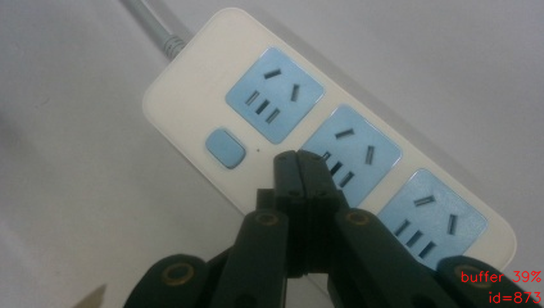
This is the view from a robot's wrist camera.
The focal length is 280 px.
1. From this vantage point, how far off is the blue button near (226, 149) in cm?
Estimated at 12.6 cm.
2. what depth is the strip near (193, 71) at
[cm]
13.3 cm from the camera.
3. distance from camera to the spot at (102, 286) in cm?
I'd estimate 15.9 cm.
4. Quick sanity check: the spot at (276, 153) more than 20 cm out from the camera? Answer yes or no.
no
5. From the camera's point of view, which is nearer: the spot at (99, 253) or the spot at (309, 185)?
The spot at (309, 185), I think.
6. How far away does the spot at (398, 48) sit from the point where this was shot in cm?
Its depth is about 15.1 cm.
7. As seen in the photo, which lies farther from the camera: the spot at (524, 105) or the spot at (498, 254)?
My answer is the spot at (524, 105).
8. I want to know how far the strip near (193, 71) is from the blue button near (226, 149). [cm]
About 4.2 cm apart.
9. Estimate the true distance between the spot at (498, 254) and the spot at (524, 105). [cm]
The distance is about 8.2 cm.
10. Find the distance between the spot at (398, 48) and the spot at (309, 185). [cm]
11.3 cm
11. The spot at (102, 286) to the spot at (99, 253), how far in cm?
approx 1.9 cm
